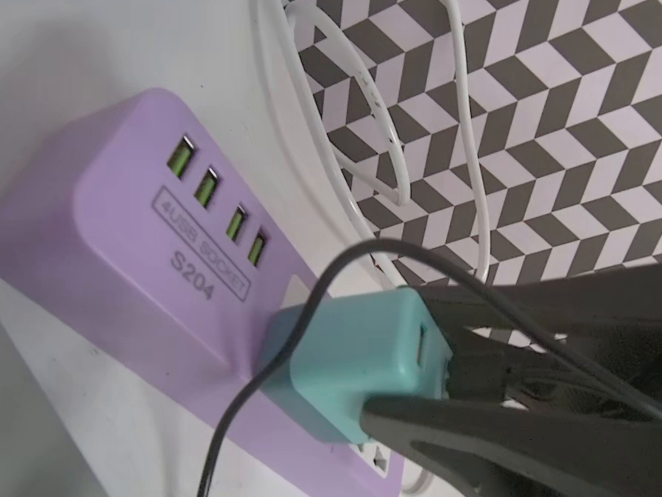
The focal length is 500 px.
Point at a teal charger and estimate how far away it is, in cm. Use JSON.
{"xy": [370, 349], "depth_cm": 13.3}
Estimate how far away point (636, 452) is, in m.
0.110
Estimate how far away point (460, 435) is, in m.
0.124
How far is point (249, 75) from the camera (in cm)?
25.8
